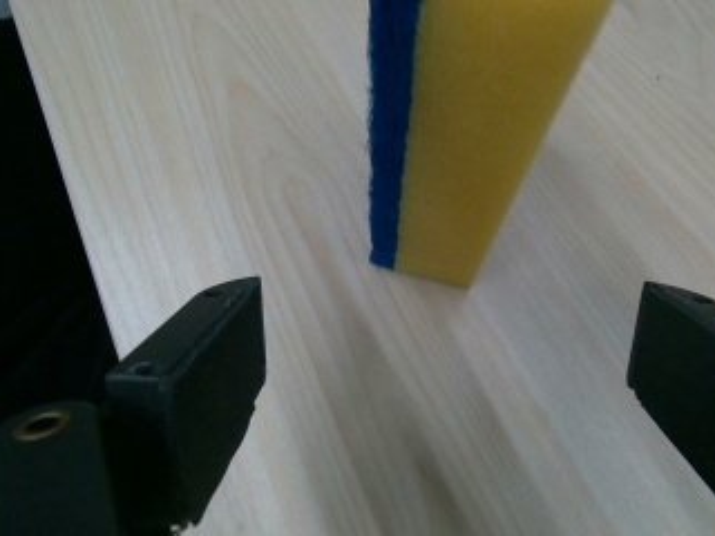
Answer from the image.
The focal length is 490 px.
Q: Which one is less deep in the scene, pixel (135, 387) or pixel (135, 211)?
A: pixel (135, 387)
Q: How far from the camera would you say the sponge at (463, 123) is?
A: about 9.0 cm
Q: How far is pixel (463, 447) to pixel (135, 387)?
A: about 10.2 cm
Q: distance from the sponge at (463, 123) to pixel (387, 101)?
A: about 1.5 cm
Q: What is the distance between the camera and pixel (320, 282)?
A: about 16.2 cm
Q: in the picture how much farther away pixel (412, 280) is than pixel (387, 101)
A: about 7.0 cm
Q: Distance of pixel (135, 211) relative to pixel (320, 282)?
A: about 7.1 cm
